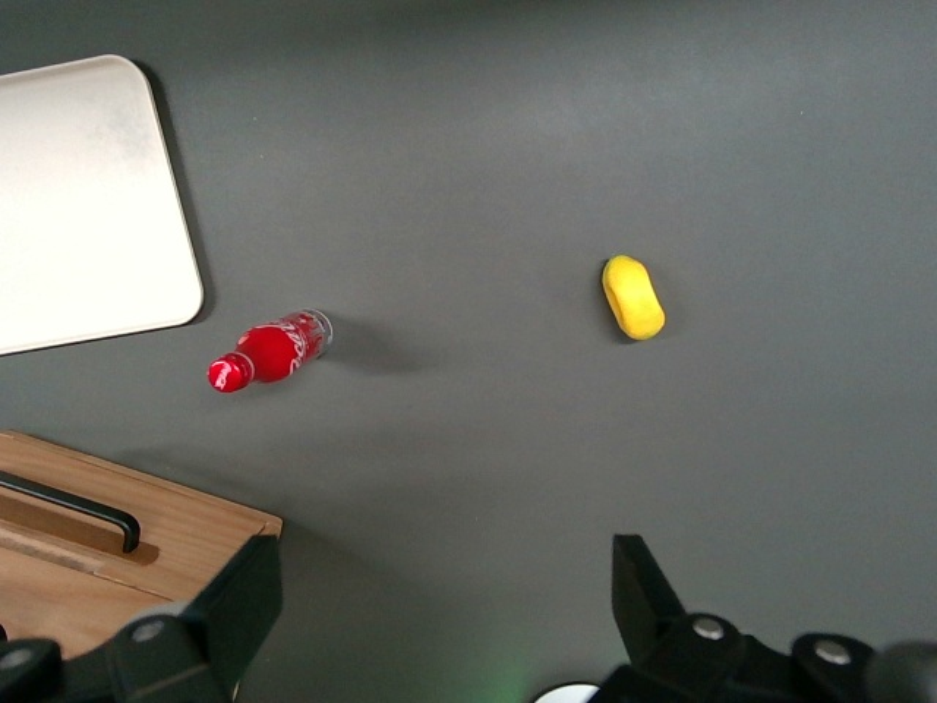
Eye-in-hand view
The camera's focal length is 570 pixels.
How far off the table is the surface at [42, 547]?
Measured up from the table, the surface at [42, 547] is at 15.9 centimeters.
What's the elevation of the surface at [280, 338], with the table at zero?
The surface at [280, 338] is 11.6 centimeters above the table.
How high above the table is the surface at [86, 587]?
Measured up from the table, the surface at [86, 587] is at 16.5 centimeters.
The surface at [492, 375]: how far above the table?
The surface at [492, 375] is 0.0 centimeters above the table.
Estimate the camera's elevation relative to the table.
The camera is 58.7 centimeters above the table.
